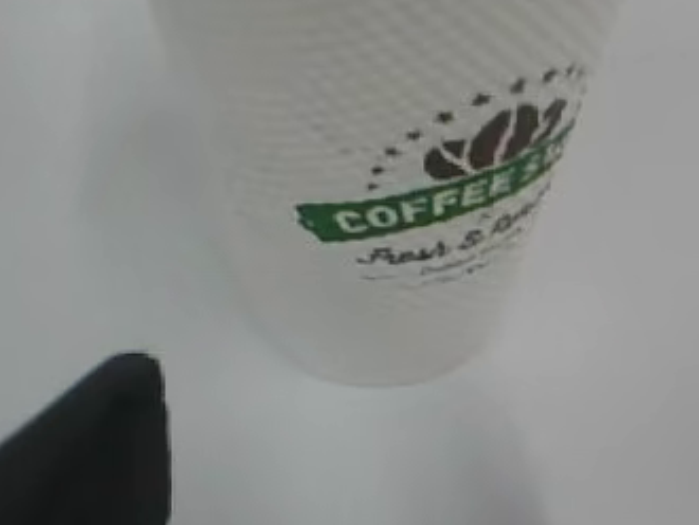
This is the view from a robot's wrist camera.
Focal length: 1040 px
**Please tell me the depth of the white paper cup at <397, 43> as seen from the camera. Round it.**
Roughly 0.14 meters.

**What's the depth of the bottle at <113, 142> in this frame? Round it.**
I don't see the bottle anywhere in the frame.

